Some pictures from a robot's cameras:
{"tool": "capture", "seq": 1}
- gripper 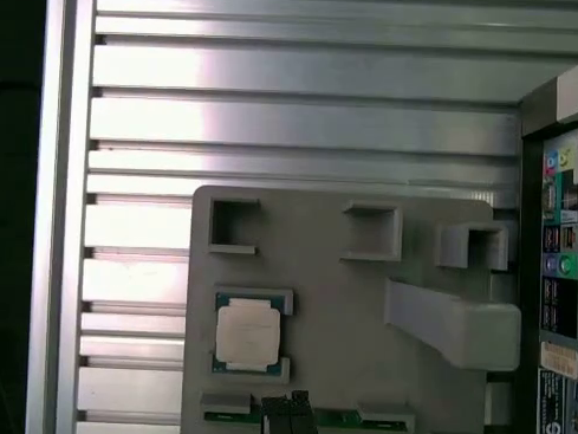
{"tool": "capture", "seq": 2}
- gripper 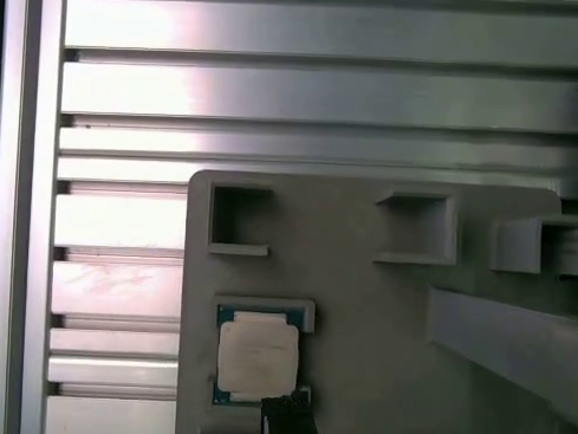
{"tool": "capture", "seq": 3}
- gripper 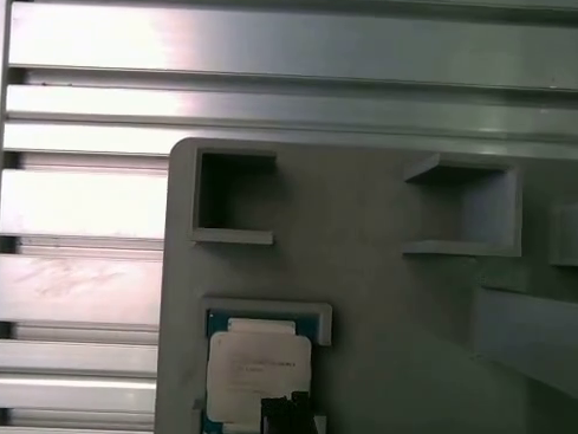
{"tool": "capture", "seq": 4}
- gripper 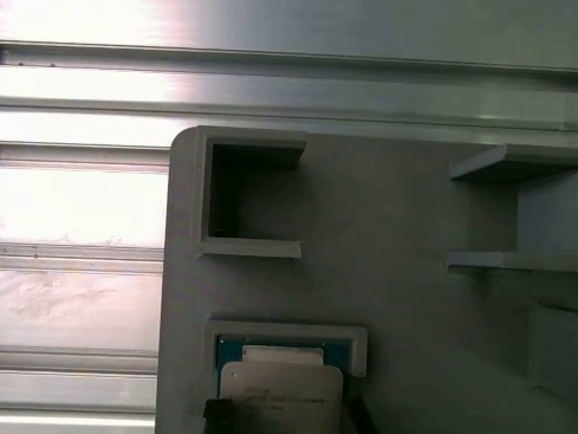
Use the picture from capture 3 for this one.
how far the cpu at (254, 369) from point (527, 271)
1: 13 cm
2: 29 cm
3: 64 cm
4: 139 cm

1

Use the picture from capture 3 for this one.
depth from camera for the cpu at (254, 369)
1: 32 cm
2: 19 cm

2

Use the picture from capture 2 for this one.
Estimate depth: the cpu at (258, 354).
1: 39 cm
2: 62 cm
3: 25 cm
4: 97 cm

3

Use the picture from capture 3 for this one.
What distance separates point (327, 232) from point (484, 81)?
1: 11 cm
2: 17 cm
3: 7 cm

1

